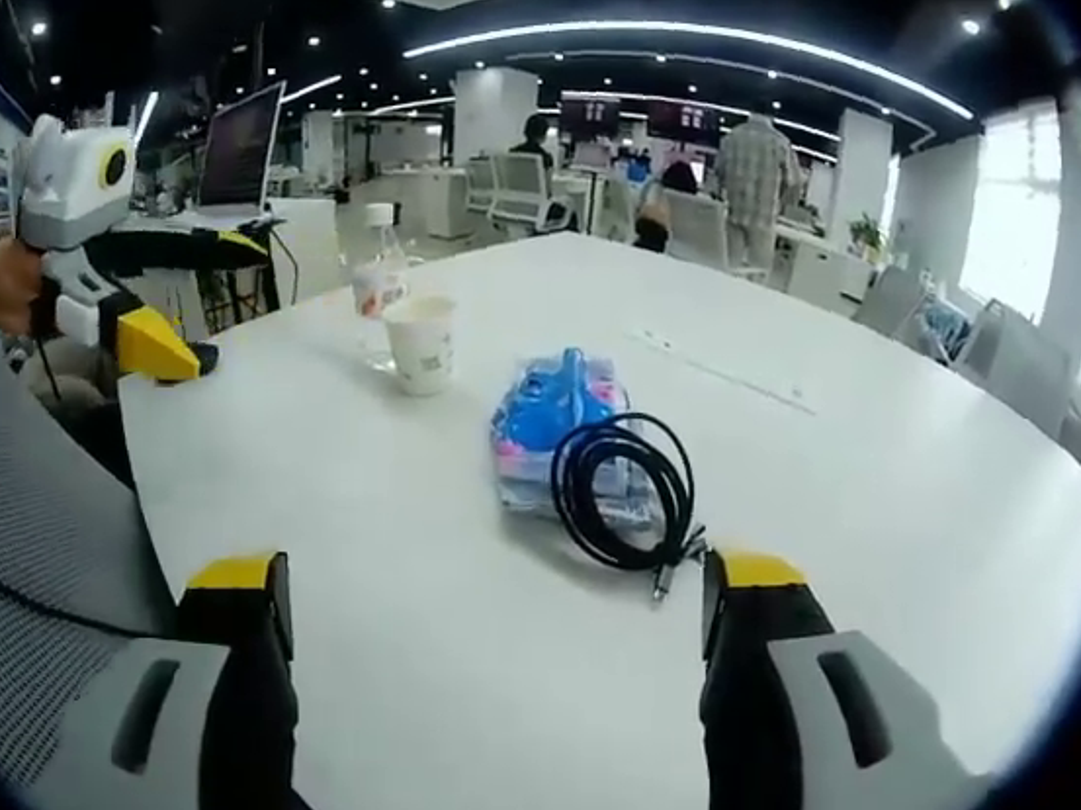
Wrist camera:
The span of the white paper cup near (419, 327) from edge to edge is two inches.
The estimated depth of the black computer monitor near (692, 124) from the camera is ninety-six inches.
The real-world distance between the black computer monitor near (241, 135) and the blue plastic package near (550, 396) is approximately twenty-nine inches.
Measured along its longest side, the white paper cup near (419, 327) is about four inches.
